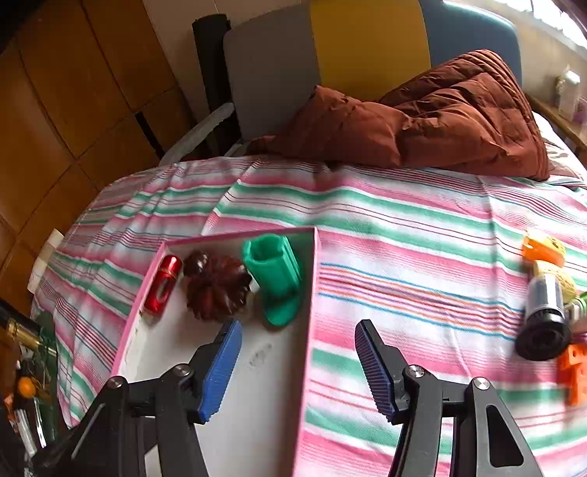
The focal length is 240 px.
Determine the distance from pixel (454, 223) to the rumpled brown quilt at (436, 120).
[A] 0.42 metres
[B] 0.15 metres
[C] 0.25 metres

[B]

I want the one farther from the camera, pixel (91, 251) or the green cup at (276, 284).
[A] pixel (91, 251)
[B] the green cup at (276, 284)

[A]

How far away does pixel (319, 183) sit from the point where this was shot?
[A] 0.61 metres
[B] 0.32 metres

[B]

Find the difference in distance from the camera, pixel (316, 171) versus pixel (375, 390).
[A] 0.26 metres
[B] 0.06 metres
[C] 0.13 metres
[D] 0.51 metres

[A]

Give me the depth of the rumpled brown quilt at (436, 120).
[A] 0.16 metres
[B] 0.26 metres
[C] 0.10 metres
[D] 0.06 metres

[B]

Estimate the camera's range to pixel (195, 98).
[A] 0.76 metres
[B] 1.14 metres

[B]

